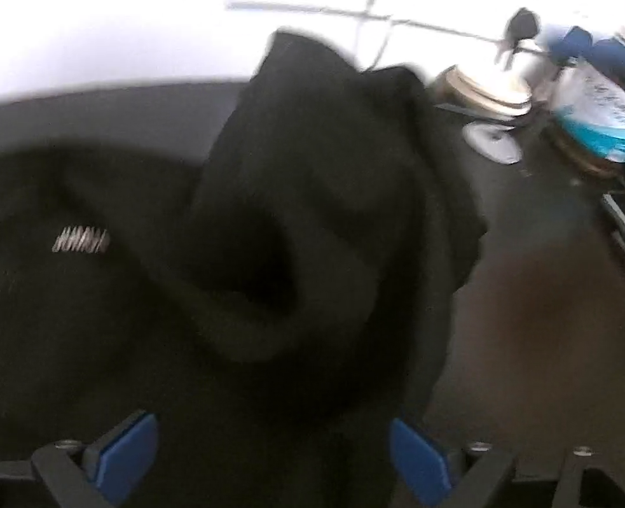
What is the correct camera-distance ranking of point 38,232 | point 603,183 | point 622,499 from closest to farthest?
point 622,499 → point 38,232 → point 603,183

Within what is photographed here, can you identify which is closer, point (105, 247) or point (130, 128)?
point (105, 247)

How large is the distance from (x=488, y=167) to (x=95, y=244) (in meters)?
0.298

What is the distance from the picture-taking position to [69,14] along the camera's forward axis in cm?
34.5

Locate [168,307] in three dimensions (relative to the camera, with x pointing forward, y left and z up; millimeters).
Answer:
(220, 69, -25)

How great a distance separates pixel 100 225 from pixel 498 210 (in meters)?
0.266

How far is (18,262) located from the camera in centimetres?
21.2

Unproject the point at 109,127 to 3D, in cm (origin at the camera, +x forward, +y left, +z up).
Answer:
(31.0, 14.3, 9.4)

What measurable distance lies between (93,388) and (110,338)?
2.6cm

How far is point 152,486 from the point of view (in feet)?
0.560

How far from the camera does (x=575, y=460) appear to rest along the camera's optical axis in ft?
0.277

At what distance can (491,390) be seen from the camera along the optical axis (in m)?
0.233

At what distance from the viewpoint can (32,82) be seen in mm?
371

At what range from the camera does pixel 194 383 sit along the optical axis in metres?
0.202

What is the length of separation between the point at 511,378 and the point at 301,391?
12.3cm

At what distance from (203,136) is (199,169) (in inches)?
1.62

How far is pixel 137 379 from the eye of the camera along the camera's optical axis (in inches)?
7.69

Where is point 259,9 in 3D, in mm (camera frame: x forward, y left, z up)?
(408, 45, 233)

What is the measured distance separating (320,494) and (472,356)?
11.5 centimetres

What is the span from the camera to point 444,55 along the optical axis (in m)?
0.480

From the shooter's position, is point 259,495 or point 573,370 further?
point 573,370

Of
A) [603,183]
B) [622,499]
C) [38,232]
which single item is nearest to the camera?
[622,499]
